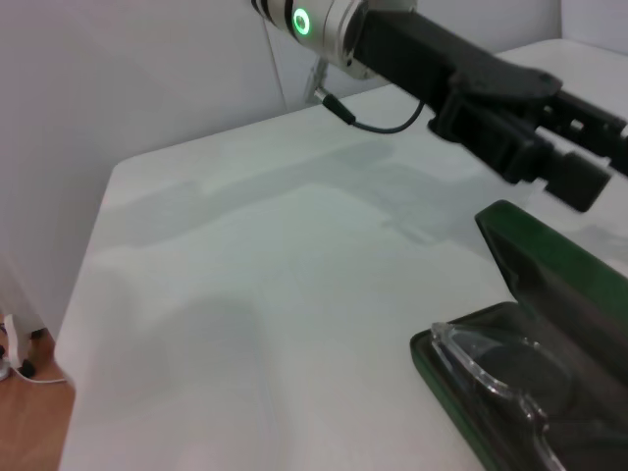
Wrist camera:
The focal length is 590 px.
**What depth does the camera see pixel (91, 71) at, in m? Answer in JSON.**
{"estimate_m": 0.678}

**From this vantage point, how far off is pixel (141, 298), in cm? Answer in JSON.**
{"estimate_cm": 43.2}

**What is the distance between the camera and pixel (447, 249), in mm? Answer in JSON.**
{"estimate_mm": 410}

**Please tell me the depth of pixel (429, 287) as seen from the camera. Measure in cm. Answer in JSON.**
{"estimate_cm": 37.5}

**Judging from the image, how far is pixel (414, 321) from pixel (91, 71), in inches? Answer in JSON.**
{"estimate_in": 20.2}

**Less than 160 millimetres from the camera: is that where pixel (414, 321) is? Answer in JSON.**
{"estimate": false}

